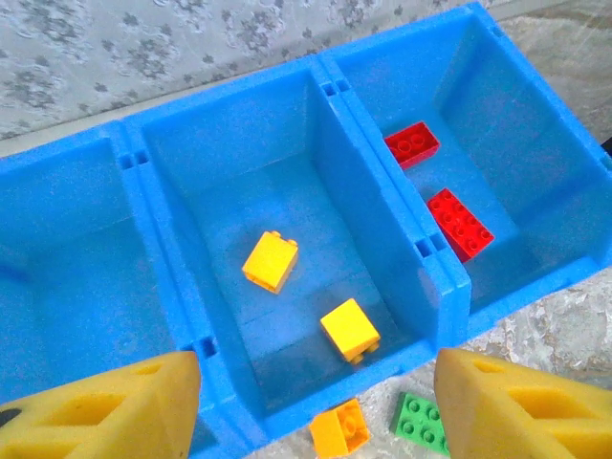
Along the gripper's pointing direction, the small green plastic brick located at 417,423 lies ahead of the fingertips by 5 in.
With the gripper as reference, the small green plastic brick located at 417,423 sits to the right.
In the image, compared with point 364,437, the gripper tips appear higher.
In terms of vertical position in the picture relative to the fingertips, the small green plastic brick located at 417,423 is further down.
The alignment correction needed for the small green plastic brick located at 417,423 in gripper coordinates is 3 in right and 7 in down.
